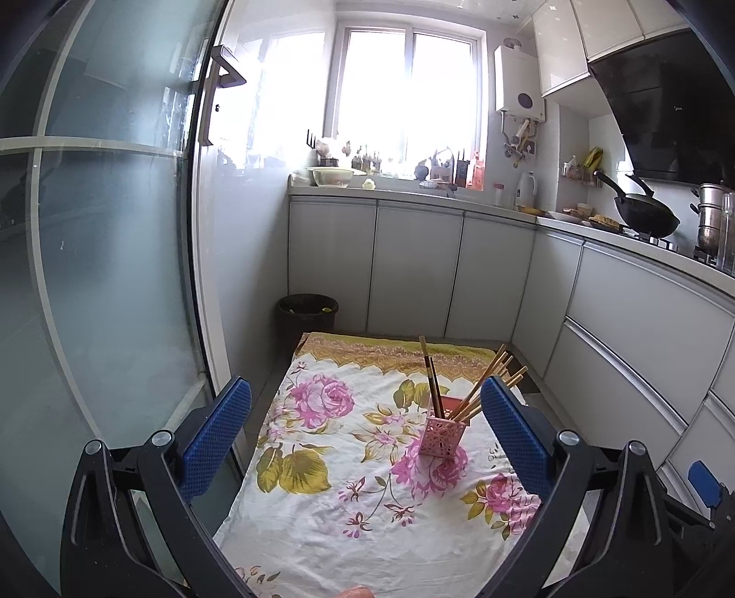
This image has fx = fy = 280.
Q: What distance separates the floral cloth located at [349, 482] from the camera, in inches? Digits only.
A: 16.1
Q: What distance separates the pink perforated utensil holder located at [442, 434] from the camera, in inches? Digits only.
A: 18.0
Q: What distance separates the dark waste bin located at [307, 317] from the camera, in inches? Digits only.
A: 42.3
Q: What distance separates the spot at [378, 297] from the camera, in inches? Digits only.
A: 54.0
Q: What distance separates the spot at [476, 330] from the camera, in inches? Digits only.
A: 56.5
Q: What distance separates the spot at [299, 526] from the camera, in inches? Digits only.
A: 12.3
